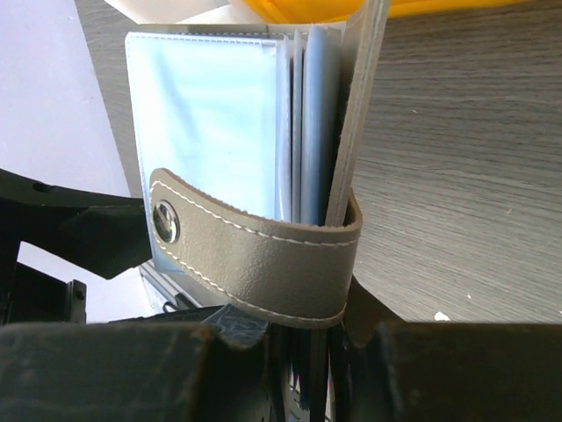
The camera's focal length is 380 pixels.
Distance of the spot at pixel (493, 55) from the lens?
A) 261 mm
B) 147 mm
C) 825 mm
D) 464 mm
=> B) 147 mm
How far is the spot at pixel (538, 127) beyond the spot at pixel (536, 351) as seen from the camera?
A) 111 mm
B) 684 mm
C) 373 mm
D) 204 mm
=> A) 111 mm
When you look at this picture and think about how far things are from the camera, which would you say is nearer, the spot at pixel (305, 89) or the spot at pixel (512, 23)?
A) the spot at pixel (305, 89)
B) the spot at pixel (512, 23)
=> A) the spot at pixel (305, 89)
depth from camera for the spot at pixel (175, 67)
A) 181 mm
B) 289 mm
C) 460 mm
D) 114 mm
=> D) 114 mm
